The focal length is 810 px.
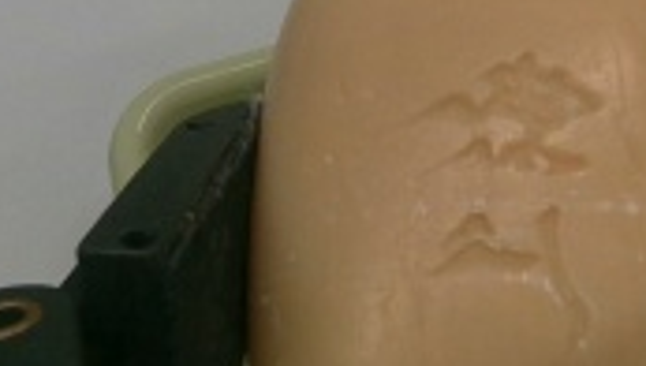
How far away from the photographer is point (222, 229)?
81mm

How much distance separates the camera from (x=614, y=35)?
0.265 ft

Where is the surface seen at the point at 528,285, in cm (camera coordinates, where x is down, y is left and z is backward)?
(0.9, -1.9, -7.2)

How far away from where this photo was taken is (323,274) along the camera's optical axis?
78 mm

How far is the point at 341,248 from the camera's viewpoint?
0.078 meters

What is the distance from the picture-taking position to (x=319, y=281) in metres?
0.078

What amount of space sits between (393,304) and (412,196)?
0.034 feet

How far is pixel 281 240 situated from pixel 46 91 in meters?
0.158

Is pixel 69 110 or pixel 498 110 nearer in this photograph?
pixel 498 110

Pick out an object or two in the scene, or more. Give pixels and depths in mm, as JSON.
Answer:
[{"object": "soap dish", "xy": [162, 102], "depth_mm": 180}]

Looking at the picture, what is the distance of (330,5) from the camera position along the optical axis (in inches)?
3.51

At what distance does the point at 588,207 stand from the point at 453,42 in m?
0.022

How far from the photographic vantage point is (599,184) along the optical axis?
0.075m

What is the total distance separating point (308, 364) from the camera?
0.253ft

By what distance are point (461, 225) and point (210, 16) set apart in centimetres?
16.9

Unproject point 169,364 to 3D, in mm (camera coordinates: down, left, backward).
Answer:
(15, 13, -71)

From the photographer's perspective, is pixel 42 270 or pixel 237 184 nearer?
pixel 237 184
